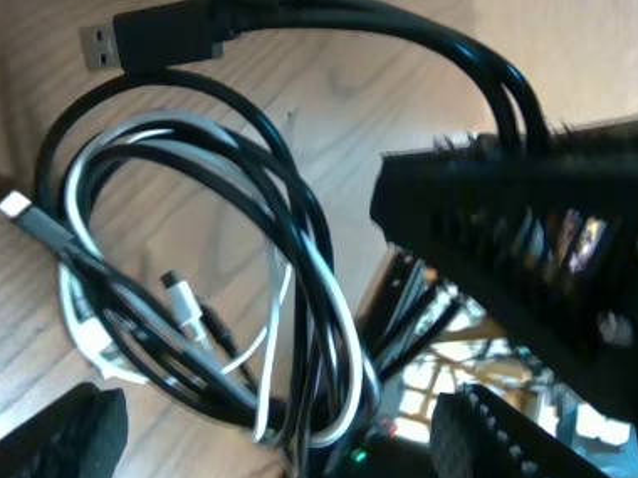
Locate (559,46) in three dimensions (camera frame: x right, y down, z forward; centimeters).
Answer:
(29.6, -23.9, 68.3)

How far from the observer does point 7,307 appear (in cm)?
17.8

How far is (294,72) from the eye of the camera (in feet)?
1.08

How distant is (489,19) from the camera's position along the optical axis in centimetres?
69.3

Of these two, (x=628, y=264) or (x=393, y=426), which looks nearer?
(x=628, y=264)

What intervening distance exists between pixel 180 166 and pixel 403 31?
0.07 m

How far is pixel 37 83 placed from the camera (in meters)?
0.18

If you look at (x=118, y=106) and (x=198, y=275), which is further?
(x=198, y=275)

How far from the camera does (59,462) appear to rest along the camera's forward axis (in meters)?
0.07

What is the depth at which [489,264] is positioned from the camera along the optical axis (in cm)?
13.6

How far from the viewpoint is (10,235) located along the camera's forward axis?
176 millimetres

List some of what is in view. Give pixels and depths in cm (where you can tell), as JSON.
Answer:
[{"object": "USB plug", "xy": [103, 42], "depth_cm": 13.7}, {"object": "looped cables", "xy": [187, 280]}]

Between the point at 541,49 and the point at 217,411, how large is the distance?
0.66 m

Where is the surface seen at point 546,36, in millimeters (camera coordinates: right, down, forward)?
(278, -250, 680)

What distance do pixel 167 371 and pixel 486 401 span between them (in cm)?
13.3

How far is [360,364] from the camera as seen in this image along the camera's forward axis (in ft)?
0.49

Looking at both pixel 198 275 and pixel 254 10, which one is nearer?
pixel 254 10

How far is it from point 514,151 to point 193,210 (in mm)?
165
